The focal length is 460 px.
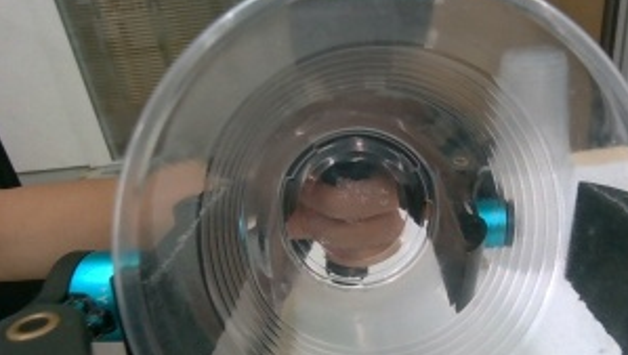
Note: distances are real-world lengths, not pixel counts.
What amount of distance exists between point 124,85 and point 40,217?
224.6 centimetres

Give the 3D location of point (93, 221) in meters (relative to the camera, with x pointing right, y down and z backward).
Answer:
(-0.176, 0.036, -0.384)

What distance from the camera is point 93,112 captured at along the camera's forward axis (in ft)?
8.227

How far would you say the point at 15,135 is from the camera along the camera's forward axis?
2.545m

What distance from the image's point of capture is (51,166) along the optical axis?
2618 millimetres

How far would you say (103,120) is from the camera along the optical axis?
252.1 cm

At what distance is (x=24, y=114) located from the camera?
8.210ft

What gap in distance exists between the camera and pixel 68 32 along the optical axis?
92.72 inches

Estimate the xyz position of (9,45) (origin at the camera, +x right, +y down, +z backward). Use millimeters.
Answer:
(-1469, -642, -2373)

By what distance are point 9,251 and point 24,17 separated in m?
2.390

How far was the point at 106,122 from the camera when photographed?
252.8 centimetres

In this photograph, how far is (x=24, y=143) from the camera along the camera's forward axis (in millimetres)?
2563

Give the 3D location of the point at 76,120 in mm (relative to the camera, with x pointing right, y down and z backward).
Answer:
(-1235, -296, -2522)

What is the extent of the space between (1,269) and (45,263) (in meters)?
0.039

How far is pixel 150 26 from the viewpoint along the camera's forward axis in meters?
2.331
